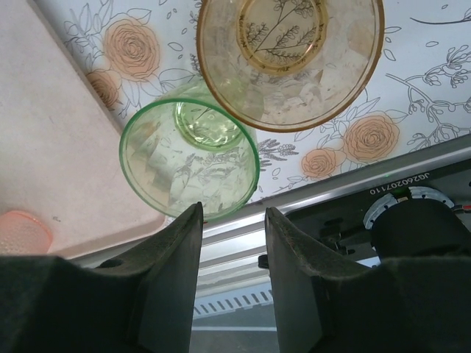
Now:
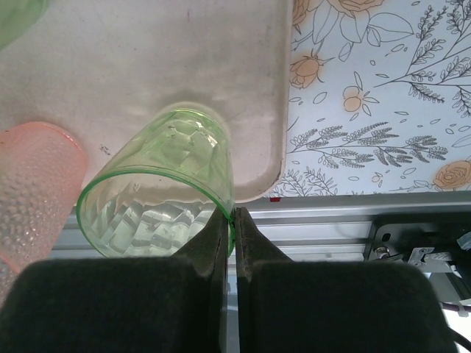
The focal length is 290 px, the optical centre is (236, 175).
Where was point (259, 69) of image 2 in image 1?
[110, 136]
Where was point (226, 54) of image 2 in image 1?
[85, 133]
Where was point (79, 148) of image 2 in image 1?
[39, 222]
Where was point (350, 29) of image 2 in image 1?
[151, 88]
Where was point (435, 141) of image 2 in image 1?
[277, 141]
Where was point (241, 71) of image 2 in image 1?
[101, 141]
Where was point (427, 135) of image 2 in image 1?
[267, 139]
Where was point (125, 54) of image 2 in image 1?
[32, 154]
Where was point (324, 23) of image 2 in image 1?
[132, 91]
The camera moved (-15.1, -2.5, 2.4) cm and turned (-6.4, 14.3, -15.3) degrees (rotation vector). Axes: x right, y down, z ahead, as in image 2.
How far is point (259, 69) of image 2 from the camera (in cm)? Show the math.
In image 1: (110, 136)
Lens distortion: small
With the camera's turn undone = (110, 136) rotated by (6.4, -14.3, 15.3) degrees = (30, 45)
Parallax in x = 30 - 259 = -229 px
Pixels from centre = 30 - 236 = -206 px
Depth = (focal length · move right - pixels from centre · move ahead) / parallax = (290 · (-15.1) - (-206) · 2.4) / (-229) = (-4379 - (-494.4)) / (-229) = -3884.6 / (-229) = 17.0 cm
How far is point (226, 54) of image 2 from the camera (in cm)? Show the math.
In image 1: (85, 133)
Lens distortion: small
With the camera's turn undone = (85, 133) rotated by (6.4, -14.3, 15.3) degrees = (-4, 30)
Parallax in x = -4 - 226 = -230 px
Pixels from centre = -4 - 236 = -240 px
Depth = (focal length · move right - pixels from centre · move ahead) / parallax = (290 · (-15.1) - (-240) · 2.4) / (-230) = (-4379 - (-576)) / (-230) = -3803 / (-230) = 16.5 cm
